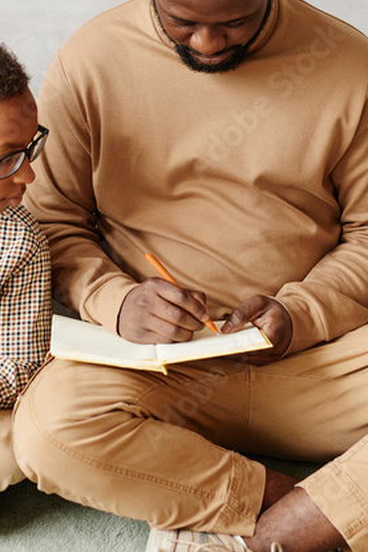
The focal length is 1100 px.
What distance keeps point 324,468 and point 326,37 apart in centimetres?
58

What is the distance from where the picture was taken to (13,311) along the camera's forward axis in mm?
1509

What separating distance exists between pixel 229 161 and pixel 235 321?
0.75 ft

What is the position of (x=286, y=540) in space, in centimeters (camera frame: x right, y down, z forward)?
(13, 33, 143)

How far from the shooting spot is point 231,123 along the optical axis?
5.00 feet

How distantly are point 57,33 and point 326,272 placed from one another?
65cm

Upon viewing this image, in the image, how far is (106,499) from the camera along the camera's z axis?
1.43 metres

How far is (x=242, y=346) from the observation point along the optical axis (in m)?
1.33

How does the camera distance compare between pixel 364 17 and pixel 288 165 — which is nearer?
pixel 288 165

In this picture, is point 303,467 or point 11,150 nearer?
point 11,150

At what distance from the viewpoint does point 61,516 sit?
1563 mm

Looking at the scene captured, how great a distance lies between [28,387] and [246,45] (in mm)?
545

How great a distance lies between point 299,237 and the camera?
158 centimetres

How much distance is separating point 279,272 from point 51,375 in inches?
14.1

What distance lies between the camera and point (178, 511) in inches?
56.3

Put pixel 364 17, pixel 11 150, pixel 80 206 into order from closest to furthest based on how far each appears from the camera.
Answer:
1. pixel 11 150
2. pixel 80 206
3. pixel 364 17

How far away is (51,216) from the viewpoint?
159cm

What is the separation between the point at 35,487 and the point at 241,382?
0.35 m

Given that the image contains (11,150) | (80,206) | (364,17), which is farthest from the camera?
(364,17)

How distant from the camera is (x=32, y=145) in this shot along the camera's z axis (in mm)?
1387

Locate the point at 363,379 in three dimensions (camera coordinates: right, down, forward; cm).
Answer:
(24, 14, 154)

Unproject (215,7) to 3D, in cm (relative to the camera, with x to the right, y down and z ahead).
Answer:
(4, -34, 136)

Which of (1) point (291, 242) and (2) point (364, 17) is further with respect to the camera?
(2) point (364, 17)
